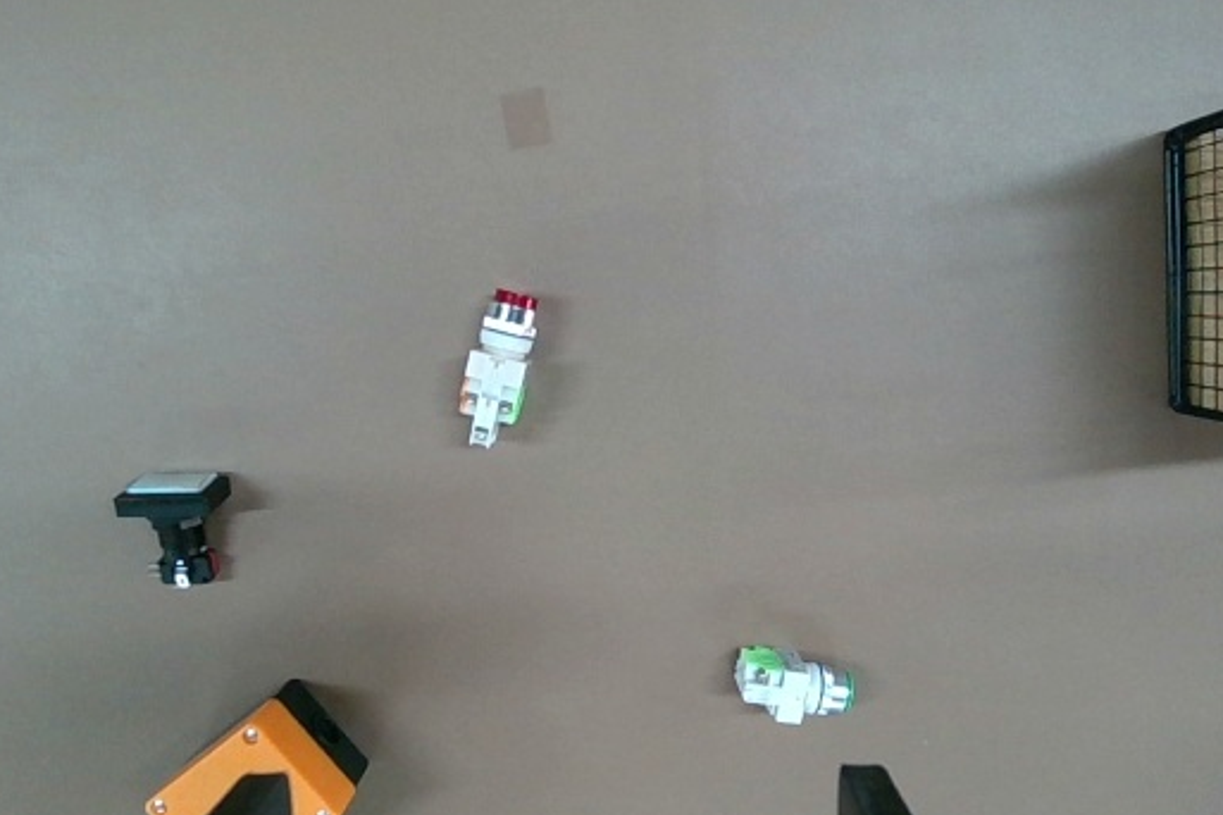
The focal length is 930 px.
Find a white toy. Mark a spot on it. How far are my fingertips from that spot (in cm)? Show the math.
Where the fingertips would meet: pixel (571, 790), depth ~ 16.4 cm
White toy: pixel (492, 394), depth ~ 48.0 cm
Forward = object depth - fingertip depth = 48.0 - 16.4 = 31.6 cm
Right of the fingertips ~ -6.1 cm
Down from the fingertips ~ -8.7 cm
Distance = sqrt(forward**2 + right**2 + down**2) = sqrt(31.6**2 + (-6.1)**2 + (-8.7)**2) = 33.3 cm
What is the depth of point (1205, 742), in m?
0.547
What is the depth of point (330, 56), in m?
0.481
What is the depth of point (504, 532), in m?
0.520
